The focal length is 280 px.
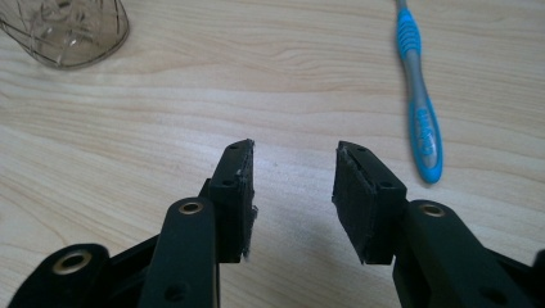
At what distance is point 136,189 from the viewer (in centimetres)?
14.4

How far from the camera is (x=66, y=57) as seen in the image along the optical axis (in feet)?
0.602

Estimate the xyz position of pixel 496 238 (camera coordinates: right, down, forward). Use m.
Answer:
(0.099, 0.037, 0.122)

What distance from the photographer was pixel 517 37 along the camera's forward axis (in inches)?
7.16

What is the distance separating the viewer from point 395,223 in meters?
0.072

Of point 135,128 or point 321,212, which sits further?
point 135,128

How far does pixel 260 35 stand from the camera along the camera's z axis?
0.198 metres

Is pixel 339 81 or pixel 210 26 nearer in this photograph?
pixel 339 81

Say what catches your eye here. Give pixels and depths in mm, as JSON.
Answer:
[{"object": "toothbrush", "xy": [419, 109], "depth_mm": 146}, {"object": "mug", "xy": [67, 32], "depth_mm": 171}]

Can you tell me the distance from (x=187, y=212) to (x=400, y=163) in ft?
0.373

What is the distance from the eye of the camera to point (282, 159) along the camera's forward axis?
0.147 metres

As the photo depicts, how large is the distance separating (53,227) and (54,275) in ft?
0.354

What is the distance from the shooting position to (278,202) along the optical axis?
13.6cm

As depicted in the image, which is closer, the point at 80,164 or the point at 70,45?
the point at 80,164

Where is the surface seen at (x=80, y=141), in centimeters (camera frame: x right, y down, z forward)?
(-11.1, -0.7, 16.1)

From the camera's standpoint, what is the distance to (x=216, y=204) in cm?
7.5

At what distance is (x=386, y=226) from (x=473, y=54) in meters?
0.166

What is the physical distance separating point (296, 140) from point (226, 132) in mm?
39
